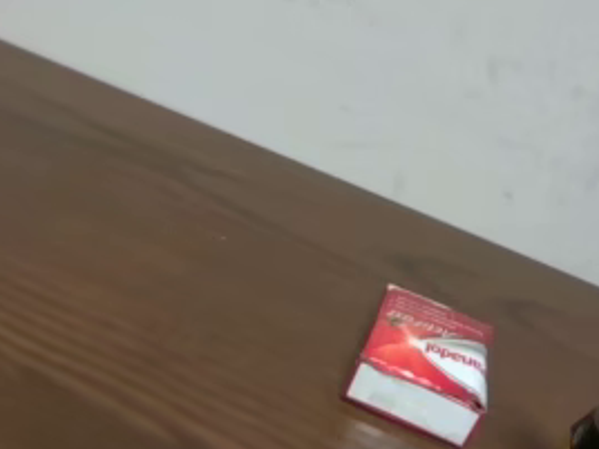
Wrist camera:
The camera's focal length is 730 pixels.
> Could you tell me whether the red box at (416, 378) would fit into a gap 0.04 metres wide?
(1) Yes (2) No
2
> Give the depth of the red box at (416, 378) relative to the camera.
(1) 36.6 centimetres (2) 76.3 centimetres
1
